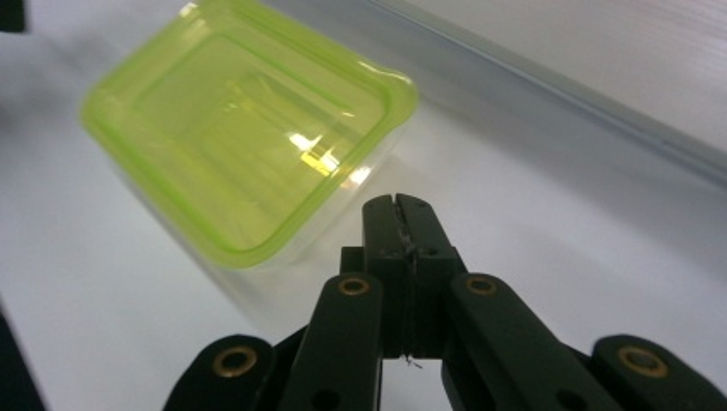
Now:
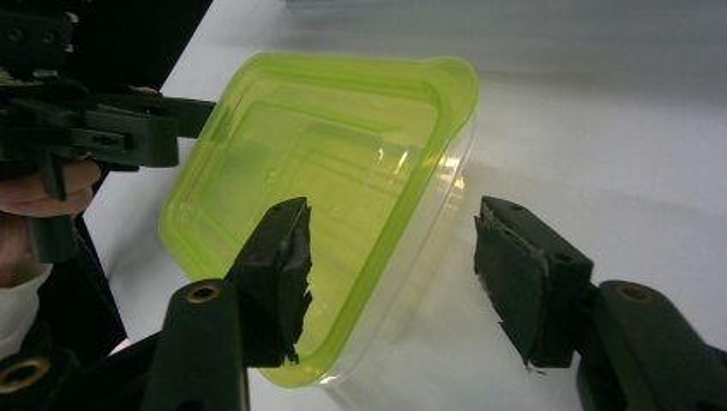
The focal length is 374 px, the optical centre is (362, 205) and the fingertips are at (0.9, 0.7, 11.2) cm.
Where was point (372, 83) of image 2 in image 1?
[342, 69]
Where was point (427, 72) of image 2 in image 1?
[387, 80]
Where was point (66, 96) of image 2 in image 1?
out of view
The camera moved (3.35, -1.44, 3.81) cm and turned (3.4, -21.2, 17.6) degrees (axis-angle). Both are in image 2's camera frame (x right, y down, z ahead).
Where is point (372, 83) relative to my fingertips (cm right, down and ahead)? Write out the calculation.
Match in image 1: (342, 69)
Lens distortion: small
Without the rotation = (342, 69) rotated by (-3.4, 21.2, -17.6) degrees = (443, 81)
Parallax in x = 443 − 372 = 71 px
Pixels from centre = 443 − 362 = 81 px
Depth = (focal length × move right − pixels from centre × move ahead) ÷ parallax = (374 × 3.35 − 81 × 3.81) ÷ 71 = (1252.9 − 308.61) ÷ 71 = 944.29 ÷ 71 = 13.3 cm
Right of the camera = (x − centre x) × depth ÷ focal length = (372 − 362) × 13.3 ÷ 374 = 0.4 cm
Down from the camera = (y − centre y) × depth ÷ focal length = (83 − 205) × 13.3 ÷ 374 = -4.3 cm
Offset = (right, down, depth) − fingertips = (0.4, -4.3, 13.3) − (0.9, 0.7, 11.2) = (-0.5, -5.0, 2.1) cm
Between the fingers? no
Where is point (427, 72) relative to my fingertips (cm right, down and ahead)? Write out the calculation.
Match in image 1: (387, 80)
Lens distortion: small
Without the rotation = (387, 80) rotated by (-3.4, 21.2, -17.6) degrees = (492, 72)
Parallax in x = 492 − 427 = 65 px
Pixels from centre = 492 − 362 = 130 px
Depth = (focal length × move right − pixels from centre × move ahead) ÷ parallax = (374 × 3.35 − 130 × 3.81) ÷ 65 = (1252.9 − 495.3) ÷ 65 = 757.6 ÷ 65 = 11.7 cm
Right of the camera = (x − centre x) × depth ÷ focal length = (427 − 362) × 11.7 ÷ 374 = 2.0 cm
Down from the camera = (y − centre y) × depth ÷ focal length = (72 − 205) × 11.7 ÷ 374 = -4.2 cm
Offset = (right, down, depth) − fingertips = (2.0, -4.2, 11.7) − (0.9, 0.7, 11.2) = (1.1, -4.9, 0.5) cm
Between the fingers? no
